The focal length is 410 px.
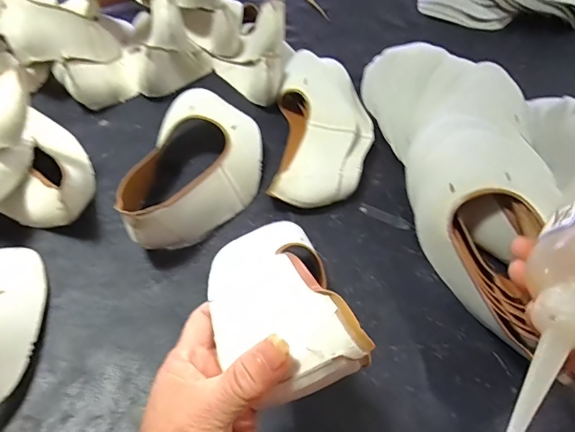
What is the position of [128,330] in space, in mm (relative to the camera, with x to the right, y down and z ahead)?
(-154, 111, 400)

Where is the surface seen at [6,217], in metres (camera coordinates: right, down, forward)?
(-0.314, 0.001, 0.460)

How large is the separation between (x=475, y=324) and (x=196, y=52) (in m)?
0.564

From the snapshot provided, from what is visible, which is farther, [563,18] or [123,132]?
[563,18]

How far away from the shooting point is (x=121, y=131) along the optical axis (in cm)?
56.3

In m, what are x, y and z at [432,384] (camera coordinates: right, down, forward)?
(0.140, 0.163, 0.398)

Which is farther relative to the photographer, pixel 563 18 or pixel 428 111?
pixel 563 18

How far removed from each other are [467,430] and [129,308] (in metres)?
0.340

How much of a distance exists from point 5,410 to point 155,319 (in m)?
0.136

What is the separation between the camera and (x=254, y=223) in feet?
1.637

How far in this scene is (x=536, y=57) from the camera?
818 mm

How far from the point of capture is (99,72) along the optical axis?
21.85 inches

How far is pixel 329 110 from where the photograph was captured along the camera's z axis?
0.557m

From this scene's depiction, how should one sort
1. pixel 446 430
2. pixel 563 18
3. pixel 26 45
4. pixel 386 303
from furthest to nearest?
pixel 563 18
pixel 26 45
pixel 386 303
pixel 446 430

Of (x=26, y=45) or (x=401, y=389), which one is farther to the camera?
(x=26, y=45)

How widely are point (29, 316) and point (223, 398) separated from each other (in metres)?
0.281

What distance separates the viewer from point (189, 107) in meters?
0.520

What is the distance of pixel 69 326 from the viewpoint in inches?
15.62

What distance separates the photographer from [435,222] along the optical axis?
0.459 metres

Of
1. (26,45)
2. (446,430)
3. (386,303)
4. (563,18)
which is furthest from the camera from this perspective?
(563,18)

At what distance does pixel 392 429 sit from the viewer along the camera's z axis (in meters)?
0.369

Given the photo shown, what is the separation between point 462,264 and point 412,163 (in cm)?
14.1

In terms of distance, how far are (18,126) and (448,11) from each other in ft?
2.450
